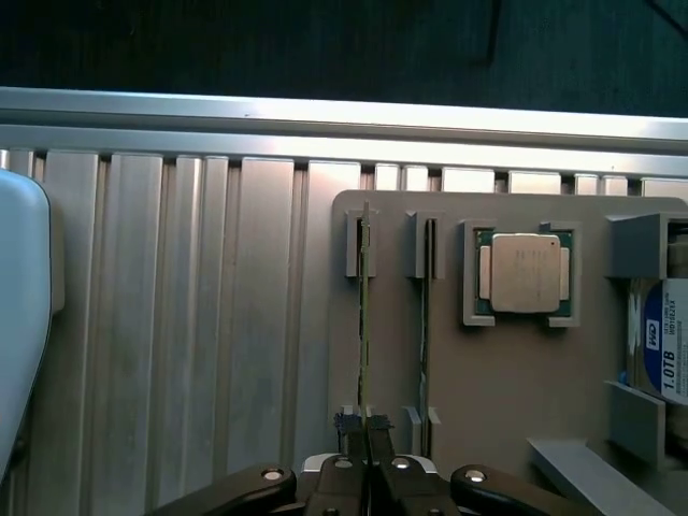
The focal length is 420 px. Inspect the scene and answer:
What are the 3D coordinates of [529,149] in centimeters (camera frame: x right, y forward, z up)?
(11.2, 25.4, 6.8)

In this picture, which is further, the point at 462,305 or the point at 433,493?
the point at 462,305

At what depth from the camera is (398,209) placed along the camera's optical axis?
24.7 cm

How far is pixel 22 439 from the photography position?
248 millimetres

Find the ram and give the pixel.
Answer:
[363,312]

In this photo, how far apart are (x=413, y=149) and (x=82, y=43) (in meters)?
1.24

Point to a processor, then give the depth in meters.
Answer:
(524, 272), 0.230 meters

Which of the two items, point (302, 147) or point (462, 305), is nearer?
point (462, 305)

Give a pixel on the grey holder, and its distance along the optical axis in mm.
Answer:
[506, 399], 242 mm

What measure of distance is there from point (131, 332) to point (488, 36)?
1194mm

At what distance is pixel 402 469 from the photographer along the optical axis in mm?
96

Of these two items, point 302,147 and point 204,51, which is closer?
point 302,147

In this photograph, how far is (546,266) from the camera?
230 millimetres

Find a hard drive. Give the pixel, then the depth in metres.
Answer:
[664,349], 0.208 metres

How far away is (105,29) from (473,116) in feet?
4.04

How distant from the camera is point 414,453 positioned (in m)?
0.23

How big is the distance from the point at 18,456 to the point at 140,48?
115.6 cm

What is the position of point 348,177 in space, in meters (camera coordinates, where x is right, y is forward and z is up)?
(0.003, 0.253, 0.051)

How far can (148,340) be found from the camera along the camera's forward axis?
252mm

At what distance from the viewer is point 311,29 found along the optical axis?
43.75 inches

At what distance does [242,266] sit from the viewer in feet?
0.83
